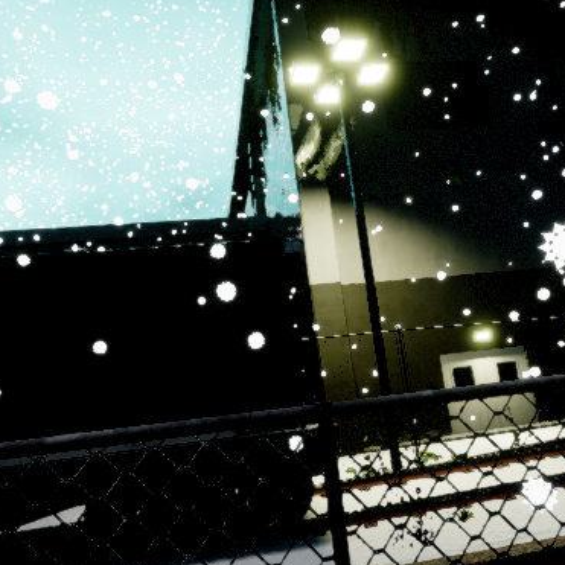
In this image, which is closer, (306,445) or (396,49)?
(306,445)

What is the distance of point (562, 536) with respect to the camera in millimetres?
5707

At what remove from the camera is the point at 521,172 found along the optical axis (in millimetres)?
17270

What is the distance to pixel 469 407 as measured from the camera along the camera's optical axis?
49.9 ft

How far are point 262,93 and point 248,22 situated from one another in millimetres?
4019

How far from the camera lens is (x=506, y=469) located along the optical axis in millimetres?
8949

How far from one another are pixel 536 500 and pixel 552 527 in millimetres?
4231

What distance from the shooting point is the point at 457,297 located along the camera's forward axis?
625 inches

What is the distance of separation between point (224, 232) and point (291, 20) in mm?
10636

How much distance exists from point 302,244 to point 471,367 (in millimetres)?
6709

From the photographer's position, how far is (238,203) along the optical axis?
34568mm

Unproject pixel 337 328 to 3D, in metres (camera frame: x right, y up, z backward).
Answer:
(1.64, -1.38, -14.54)

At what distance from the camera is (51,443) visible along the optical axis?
1186mm

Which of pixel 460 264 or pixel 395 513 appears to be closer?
pixel 395 513

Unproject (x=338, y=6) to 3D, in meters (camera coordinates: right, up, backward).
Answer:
(1.99, 9.69, -17.64)

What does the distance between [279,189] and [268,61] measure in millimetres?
5057

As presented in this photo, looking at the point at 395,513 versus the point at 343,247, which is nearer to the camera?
the point at 395,513

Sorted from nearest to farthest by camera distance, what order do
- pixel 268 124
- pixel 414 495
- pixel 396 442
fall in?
pixel 414 495 → pixel 396 442 → pixel 268 124

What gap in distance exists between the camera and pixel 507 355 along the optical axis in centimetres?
1579

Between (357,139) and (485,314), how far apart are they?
7.18m

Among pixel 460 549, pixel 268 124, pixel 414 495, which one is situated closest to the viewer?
pixel 460 549

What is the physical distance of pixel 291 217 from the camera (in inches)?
755

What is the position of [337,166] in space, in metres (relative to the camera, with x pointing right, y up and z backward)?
(1.81, 3.80, -16.27)
